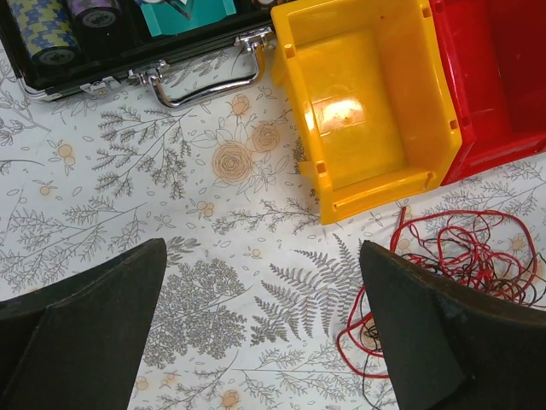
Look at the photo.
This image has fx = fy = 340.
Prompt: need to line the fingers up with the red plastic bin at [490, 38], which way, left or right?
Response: Looks like right.

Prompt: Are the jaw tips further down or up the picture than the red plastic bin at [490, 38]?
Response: In the picture, the jaw tips appear further down.

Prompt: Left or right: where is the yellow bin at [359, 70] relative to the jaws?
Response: The yellow bin at [359, 70]? right.

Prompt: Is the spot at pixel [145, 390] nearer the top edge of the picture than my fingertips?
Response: No.

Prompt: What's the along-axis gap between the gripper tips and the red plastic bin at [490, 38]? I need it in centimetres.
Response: 26.6 cm forward.

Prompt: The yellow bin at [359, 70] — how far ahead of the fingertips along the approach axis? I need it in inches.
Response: Estimated 9.1 in.

